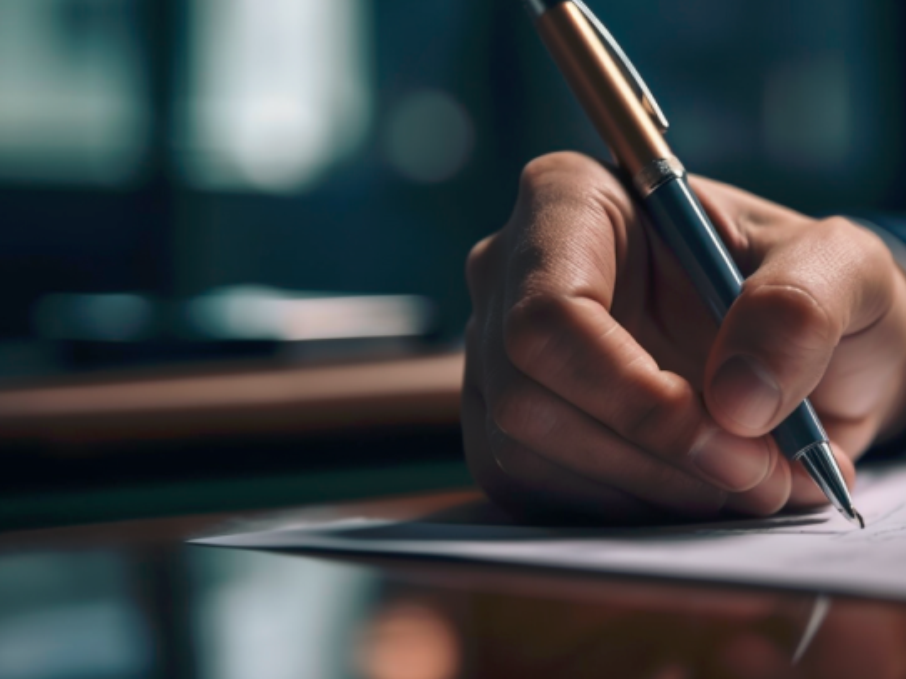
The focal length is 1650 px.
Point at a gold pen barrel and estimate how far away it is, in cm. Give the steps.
Position in the image: (601, 89)
Opposite edges: (549, 9), (651, 164)
Size in pixels = √((651 - 549)² + (164 - 9)²) = 186 px
Physical size ≈ 3.7 cm
Depth = focal length × physical size / size in pixels = 1650 × 3.7 / 186 = 32.8 cm
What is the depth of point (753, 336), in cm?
29.0
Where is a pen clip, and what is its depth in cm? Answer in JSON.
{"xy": [621, 60], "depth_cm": 33.4}
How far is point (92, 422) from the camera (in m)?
0.38
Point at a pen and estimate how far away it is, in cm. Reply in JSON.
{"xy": [661, 181], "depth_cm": 32.1}
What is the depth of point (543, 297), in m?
0.29
